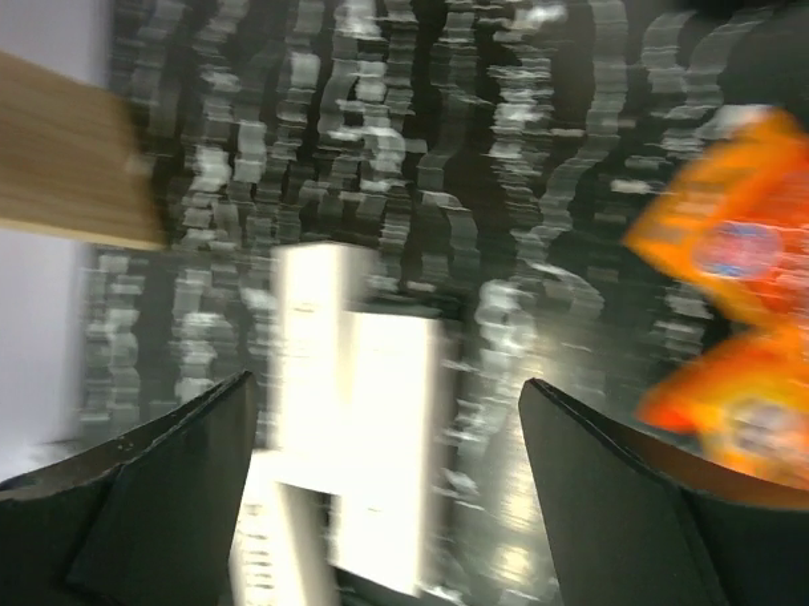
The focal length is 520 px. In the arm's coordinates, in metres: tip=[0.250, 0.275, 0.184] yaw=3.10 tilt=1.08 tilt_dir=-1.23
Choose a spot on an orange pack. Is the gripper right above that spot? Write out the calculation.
Orange pack: pixel (743, 398)
Spot straight below the gripper: (564, 378)
Gap right in the picture ≈ 0.083 m
Gap up in the picture ≈ -0.008 m
Picture right, in the arm's axes = (cos(yaw), sin(yaw)) = (cos(3.10), sin(3.10)) = (-0.999, 0.042)
Picture up, in the arm's axes = (-sin(yaw), cos(yaw)) = (-0.042, -0.999)
Move = gap right · picture right + gap up · picture up = 0.083 · (-0.999, 0.042) + (-0.008) · (-0.042, -0.999) = (-0.083, 0.011) m
New position = tip + move = (0.250, 0.275) + (-0.083, 0.011) = (0.167, 0.286) m
Length of the move = √((-0.083)² + 0.011²) = 0.084 m
Lined up (within 0.02 m)? 0.084 ≥ 0.02, so no
